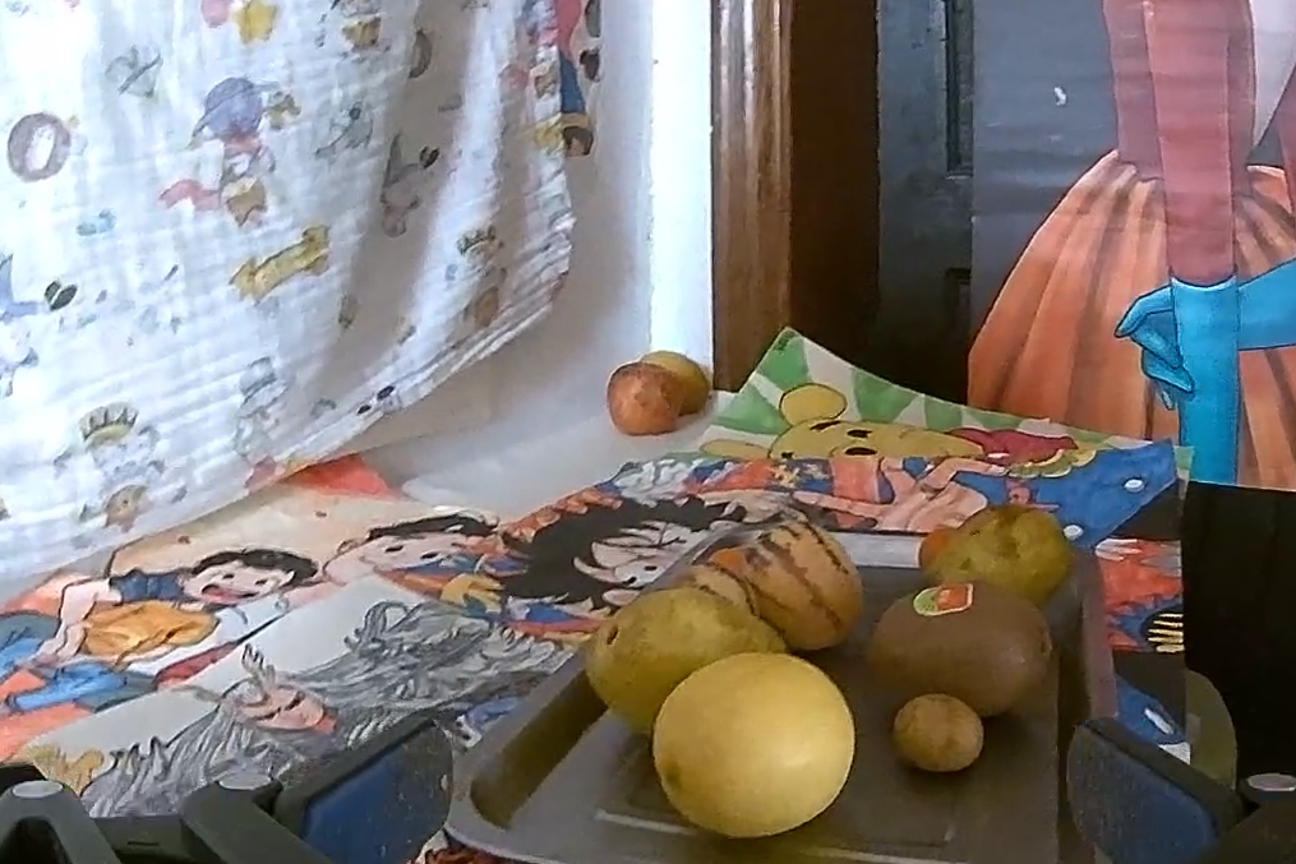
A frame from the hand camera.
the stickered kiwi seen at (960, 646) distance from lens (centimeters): 31.4
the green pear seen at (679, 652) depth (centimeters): 30.1
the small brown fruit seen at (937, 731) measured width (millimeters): 30
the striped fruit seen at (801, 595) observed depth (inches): 14.9
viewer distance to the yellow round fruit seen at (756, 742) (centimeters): 25.6
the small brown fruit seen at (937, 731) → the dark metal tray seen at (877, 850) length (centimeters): 4.8
